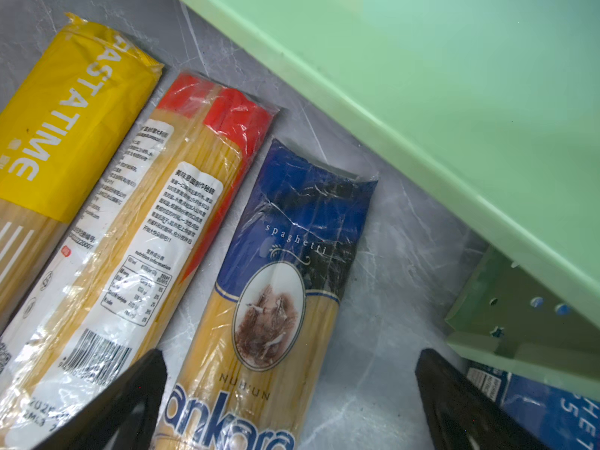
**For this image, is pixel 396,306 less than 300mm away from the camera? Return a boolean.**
True

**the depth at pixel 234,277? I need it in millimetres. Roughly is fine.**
149mm

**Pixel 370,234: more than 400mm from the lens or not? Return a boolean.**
False

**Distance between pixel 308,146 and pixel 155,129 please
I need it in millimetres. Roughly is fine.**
112mm

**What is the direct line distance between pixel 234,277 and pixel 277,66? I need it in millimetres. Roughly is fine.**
109mm

